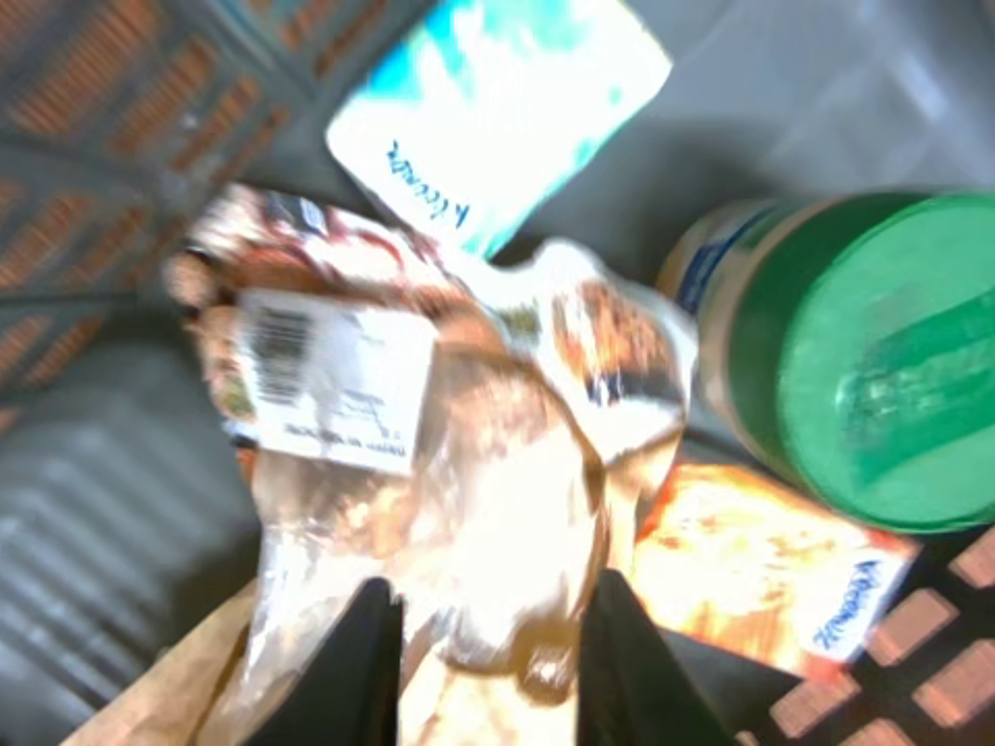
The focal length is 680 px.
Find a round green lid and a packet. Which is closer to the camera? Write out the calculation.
Round green lid: pixel (952, 361), depth ≈ 12.8 cm
Packet: pixel (510, 83), depth ≈ 16.0 cm
Comparison: 12.8 < 16.0
Closer: round green lid
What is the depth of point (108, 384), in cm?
19.6
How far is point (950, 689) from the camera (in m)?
0.185
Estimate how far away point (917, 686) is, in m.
0.191
